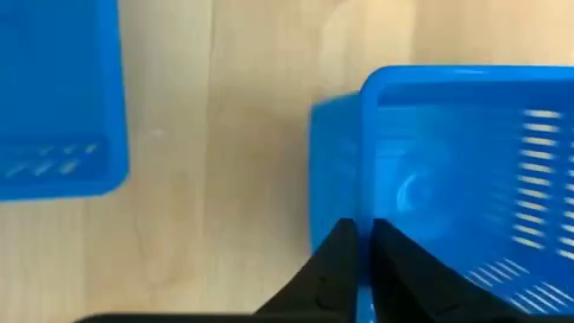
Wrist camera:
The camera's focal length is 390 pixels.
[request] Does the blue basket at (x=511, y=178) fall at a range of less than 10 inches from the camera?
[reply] Yep
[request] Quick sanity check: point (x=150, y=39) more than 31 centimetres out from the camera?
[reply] Nope
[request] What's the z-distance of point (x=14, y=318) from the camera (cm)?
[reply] Roughly 16.0 centimetres.
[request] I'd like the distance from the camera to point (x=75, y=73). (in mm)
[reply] About 152 millimetres from the camera.
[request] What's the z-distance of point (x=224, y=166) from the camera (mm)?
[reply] It's roughly 171 millimetres from the lens.
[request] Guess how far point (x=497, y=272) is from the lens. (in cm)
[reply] Depth: 19.7 centimetres.
